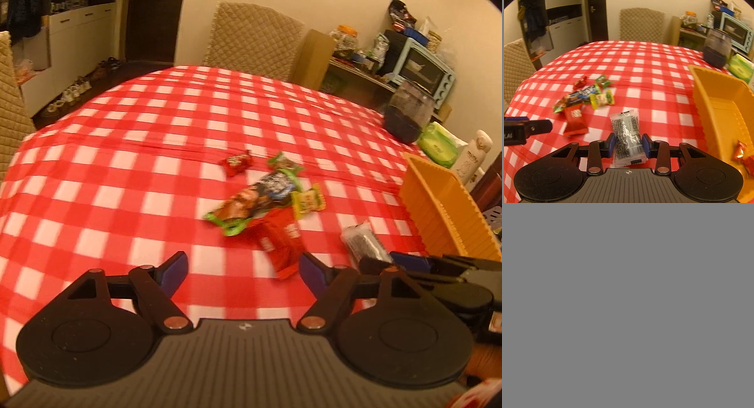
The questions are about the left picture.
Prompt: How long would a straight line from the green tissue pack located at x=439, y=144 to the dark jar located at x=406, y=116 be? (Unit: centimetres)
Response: 17.5cm

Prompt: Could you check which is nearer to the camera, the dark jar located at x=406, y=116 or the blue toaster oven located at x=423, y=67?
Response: The dark jar

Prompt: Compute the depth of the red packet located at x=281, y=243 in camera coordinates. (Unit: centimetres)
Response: 19.8cm

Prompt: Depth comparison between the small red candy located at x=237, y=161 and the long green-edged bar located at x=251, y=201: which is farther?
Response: The small red candy

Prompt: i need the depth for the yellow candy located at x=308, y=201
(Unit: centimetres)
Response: 25.0cm

